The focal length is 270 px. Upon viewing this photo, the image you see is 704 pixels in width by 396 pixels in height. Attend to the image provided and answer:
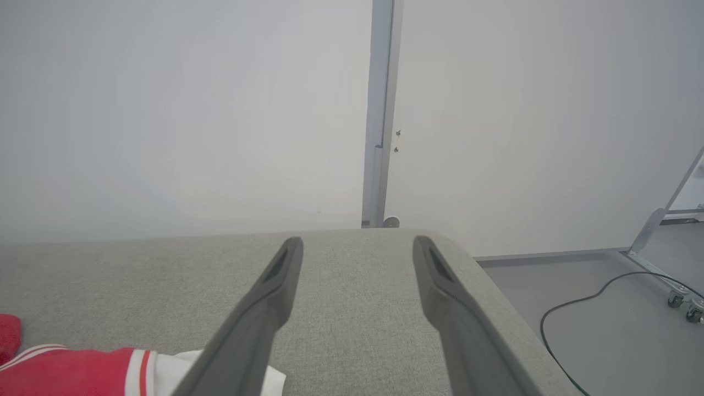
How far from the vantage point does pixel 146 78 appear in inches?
17.23

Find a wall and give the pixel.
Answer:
(164,109)

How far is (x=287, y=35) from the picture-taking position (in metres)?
0.442

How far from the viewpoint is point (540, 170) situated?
689 millimetres

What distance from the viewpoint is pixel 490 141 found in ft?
2.081

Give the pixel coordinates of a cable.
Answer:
[573, 301]

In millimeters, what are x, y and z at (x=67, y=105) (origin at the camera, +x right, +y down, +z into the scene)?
(-483, -156, 434)

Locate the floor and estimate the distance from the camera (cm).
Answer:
(605,352), 60.6 cm

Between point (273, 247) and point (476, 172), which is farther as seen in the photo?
point (476, 172)

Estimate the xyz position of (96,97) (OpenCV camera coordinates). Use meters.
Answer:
(-0.430, -0.169, 0.437)

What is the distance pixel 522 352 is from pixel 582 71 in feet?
2.108

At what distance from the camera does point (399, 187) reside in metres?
0.660

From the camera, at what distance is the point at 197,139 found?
0.493 metres

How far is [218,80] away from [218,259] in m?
0.299

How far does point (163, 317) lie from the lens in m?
0.299

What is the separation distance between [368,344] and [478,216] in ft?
1.845

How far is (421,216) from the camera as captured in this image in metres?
0.709

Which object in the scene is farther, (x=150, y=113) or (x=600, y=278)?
(x=600, y=278)

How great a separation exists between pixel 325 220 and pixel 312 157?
0.150 meters

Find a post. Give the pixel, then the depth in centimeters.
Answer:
[380, 109], 56.4 centimeters

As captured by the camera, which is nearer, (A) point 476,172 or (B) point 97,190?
(B) point 97,190
